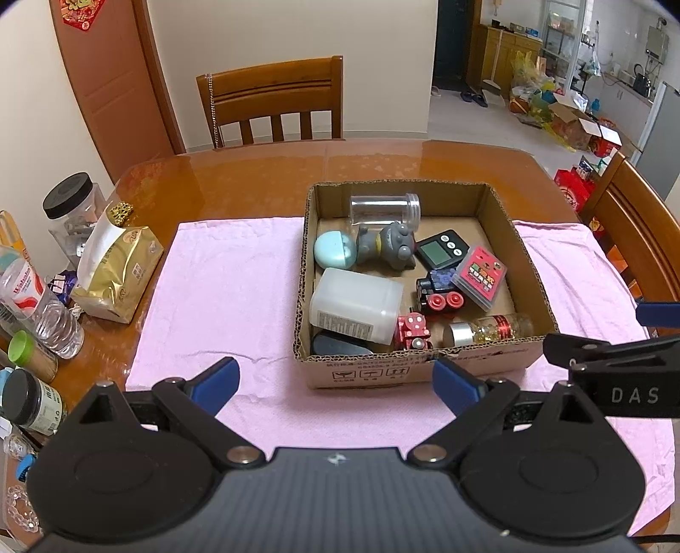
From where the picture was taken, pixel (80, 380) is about 30.5 cm away.
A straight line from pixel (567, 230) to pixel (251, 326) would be 52.2 cm long.
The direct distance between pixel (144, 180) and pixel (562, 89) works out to 405.8 cm.
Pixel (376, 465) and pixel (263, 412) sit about 26.6 cm from each other.
